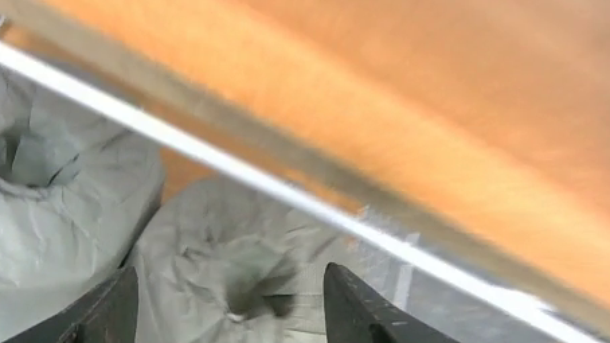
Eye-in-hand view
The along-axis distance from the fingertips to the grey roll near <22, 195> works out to 2.1 inches.
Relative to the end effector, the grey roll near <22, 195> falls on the left.
